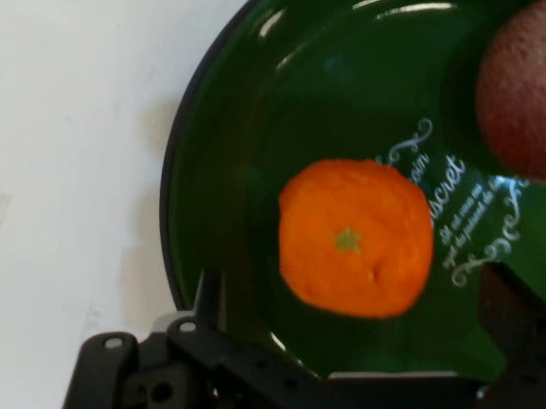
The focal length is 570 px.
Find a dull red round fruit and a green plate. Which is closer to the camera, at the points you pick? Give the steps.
Dull red round fruit: pixel (511, 84), depth ≈ 19.2 cm
Green plate: pixel (349, 61), depth ≈ 24.3 cm
Compare the depths: 19.2 < 24.3
Closer: dull red round fruit
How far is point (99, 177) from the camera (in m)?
0.273
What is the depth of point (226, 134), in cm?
24.5
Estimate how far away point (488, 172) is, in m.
0.237
